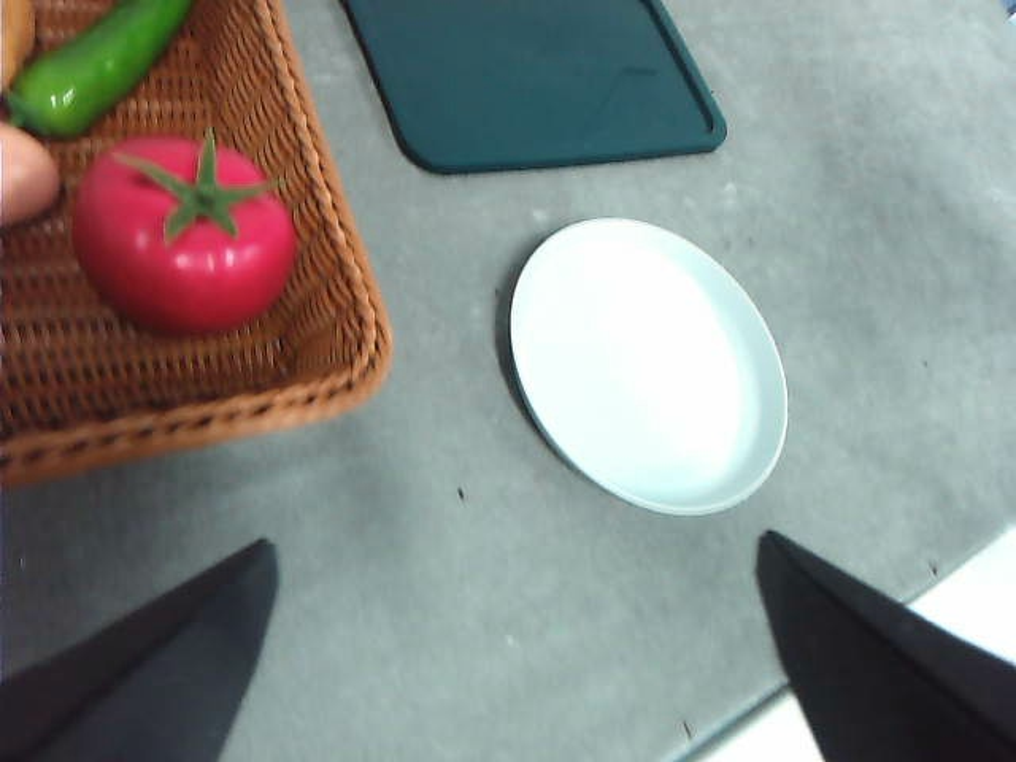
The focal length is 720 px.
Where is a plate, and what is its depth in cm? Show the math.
Pixel: (648, 364)
Opposite edges: (521, 271), (776, 463)
Apparent size = sqrt((776 - 521)^2 + (463 - 271)^2) = 319 px
True size: about 18.9 cm
Depth = focal length * true size / apparent size = 720 * 18.9 / 319 = 42.7 cm
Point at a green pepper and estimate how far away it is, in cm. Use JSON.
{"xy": [96, 64], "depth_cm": 32.7}
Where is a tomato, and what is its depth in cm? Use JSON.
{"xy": [186, 235], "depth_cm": 27.3}
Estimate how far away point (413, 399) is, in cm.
36.8
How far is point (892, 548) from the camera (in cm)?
46.0
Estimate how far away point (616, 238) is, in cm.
45.5
